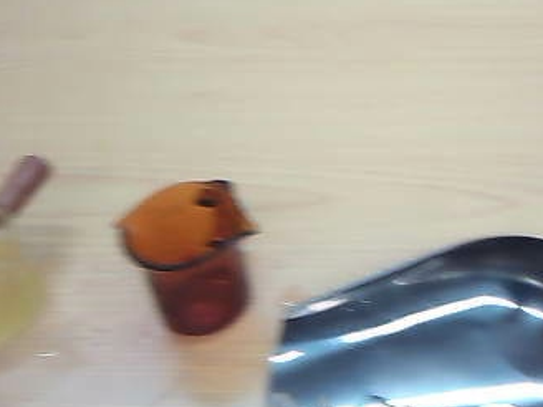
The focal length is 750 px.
How far away from the viewer does the spot at 237,110 sit, in centimetres? No need to be exact. Answer in JSON.
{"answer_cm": 54}

Quick one: the spot at 537,376 nearer the lens than the spot at 514,9? Answer in JSON.
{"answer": true}

Give me the range from the camera to the spot at 353,396. [centimetres] No need to be exact. Answer in JSON.
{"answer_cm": 36}

